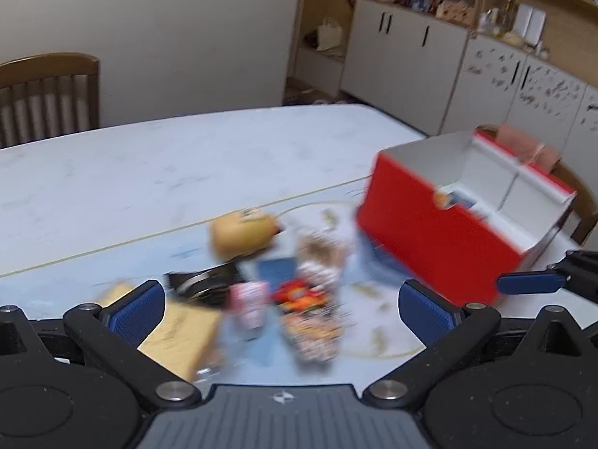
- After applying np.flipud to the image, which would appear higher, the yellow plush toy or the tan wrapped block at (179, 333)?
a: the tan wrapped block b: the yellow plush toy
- a
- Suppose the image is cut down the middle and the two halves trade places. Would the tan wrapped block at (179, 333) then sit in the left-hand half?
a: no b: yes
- a
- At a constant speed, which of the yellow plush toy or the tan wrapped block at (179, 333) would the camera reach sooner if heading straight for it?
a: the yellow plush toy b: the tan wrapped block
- b
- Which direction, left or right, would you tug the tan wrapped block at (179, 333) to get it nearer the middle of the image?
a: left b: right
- b
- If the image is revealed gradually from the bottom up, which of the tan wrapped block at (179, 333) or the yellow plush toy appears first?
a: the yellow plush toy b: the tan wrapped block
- b
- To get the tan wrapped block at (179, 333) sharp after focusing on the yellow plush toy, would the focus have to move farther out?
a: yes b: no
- b
